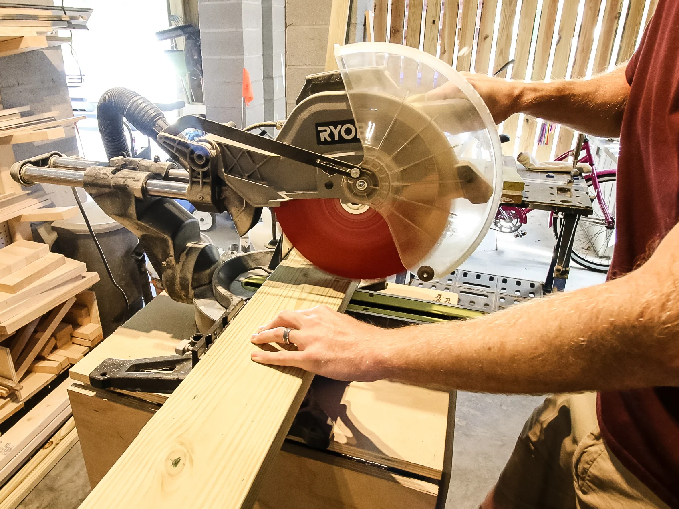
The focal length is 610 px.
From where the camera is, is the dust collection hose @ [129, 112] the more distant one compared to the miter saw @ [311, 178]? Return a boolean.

true

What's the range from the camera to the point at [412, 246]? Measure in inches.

32.9 inches

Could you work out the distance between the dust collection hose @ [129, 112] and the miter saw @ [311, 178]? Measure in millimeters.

496 millimeters

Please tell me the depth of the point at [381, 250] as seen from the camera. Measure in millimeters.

864 millimeters

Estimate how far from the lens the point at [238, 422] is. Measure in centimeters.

65.4 centimeters

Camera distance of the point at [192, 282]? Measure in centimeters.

101.5 centimeters

